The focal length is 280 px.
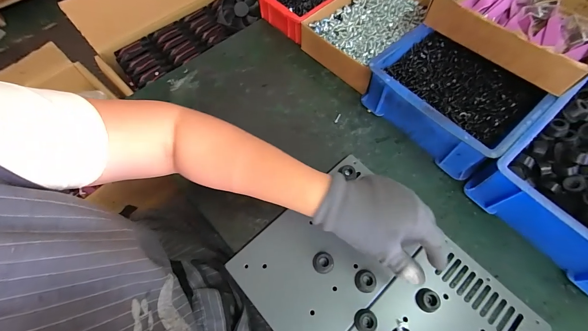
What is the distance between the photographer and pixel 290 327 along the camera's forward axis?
0.310 m

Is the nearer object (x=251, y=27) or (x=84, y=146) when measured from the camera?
(x=84, y=146)

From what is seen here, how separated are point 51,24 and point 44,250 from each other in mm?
2222

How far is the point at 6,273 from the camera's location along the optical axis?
0.164m

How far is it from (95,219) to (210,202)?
175 millimetres

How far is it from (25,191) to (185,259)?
26.4 centimetres

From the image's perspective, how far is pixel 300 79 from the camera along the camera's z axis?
0.490m

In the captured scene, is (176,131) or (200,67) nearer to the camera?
(176,131)

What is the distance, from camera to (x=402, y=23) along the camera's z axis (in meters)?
0.502

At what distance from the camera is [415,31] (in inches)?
16.53

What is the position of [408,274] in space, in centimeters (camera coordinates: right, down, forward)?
(11.4, 10.9, 27.5)

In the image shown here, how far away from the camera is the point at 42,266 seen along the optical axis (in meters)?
0.180

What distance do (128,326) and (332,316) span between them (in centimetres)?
20.4

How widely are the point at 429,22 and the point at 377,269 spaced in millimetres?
370

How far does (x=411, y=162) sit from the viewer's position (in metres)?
0.413

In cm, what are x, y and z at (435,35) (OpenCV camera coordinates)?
(22.7, -20.7, 44.3)

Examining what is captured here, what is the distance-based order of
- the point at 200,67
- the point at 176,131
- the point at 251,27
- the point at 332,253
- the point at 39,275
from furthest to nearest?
the point at 251,27, the point at 200,67, the point at 332,253, the point at 176,131, the point at 39,275

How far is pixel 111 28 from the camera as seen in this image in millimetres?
729

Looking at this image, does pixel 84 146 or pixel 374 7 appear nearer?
pixel 84 146

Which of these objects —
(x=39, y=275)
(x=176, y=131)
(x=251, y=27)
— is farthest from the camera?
(x=251, y=27)

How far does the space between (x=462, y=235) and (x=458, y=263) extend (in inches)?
1.75

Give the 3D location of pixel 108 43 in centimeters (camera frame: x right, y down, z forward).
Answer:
(-47.8, -31.3, 71.3)

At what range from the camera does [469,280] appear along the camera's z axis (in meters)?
0.330
